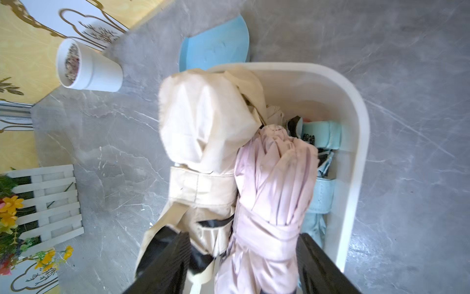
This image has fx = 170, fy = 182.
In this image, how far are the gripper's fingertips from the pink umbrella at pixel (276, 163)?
5.5 centimeters.
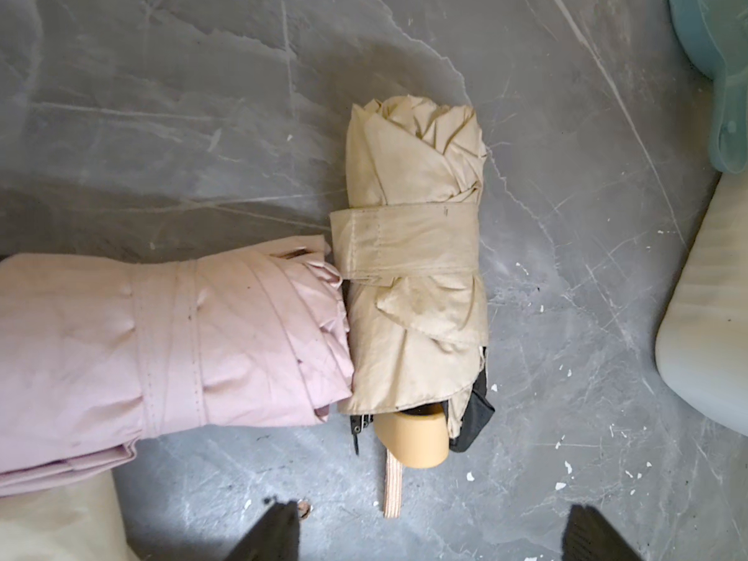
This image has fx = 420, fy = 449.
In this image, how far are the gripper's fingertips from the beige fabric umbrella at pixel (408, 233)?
11.6 centimeters.
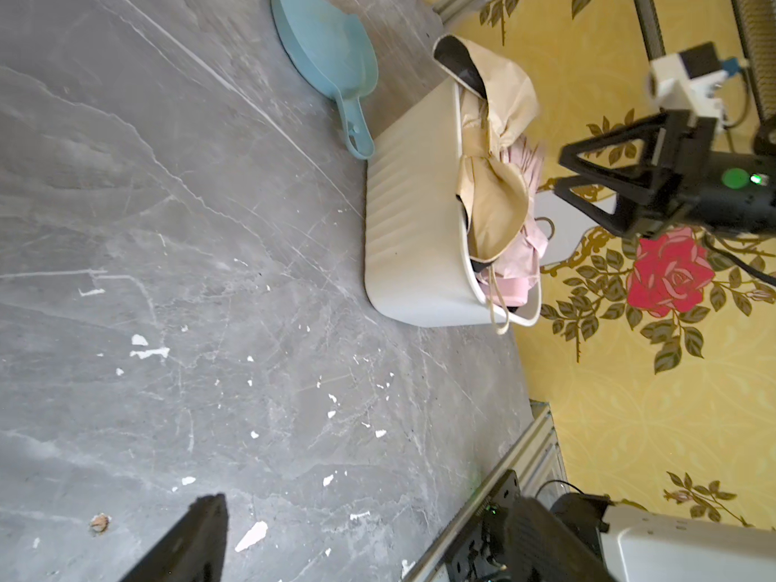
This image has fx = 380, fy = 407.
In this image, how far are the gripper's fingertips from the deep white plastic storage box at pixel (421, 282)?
26.8 centimeters.
